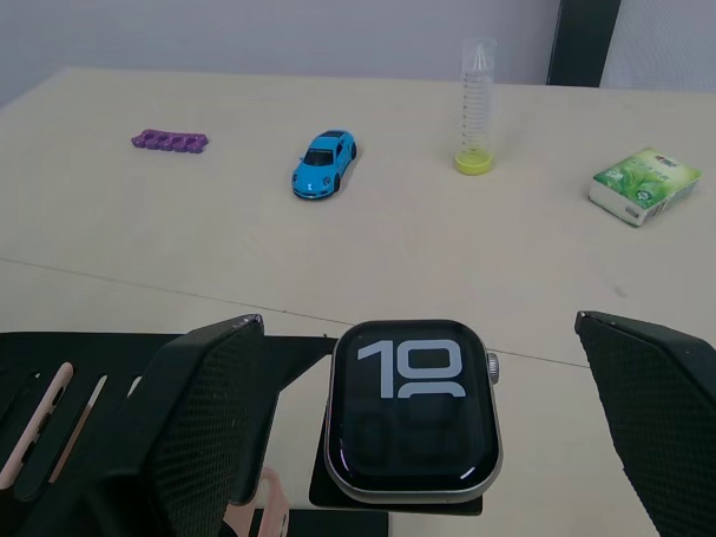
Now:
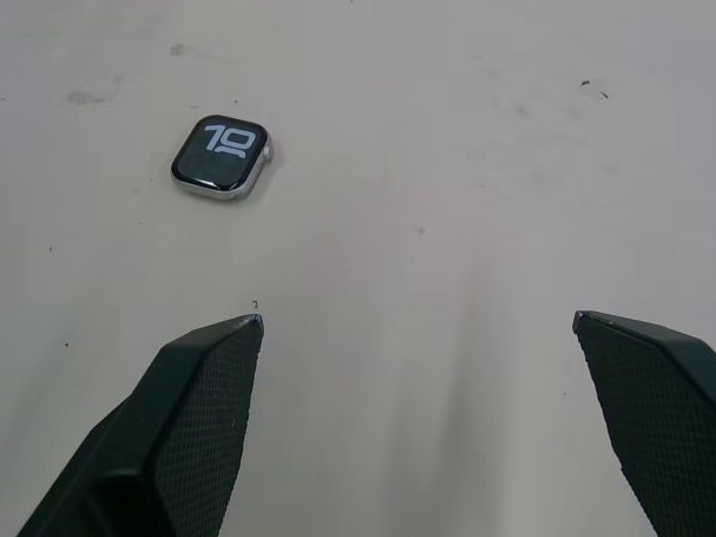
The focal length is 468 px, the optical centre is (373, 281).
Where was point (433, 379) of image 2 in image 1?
out of view
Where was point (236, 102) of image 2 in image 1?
out of view
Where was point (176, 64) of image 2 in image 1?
out of view
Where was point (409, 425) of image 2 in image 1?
out of view
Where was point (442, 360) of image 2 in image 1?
out of view
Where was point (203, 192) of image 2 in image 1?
out of view
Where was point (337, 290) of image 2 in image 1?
out of view
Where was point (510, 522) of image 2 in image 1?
out of view
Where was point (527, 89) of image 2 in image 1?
out of view
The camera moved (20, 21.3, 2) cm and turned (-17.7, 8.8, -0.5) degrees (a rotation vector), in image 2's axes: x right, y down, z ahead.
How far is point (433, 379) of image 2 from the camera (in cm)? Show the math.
Same point in image 1: out of view, so can't triangulate
Depth ≈ 16.5 cm
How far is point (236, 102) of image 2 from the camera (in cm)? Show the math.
Same point in image 1: out of view, so can't triangulate
Depth ≈ 21.9 cm
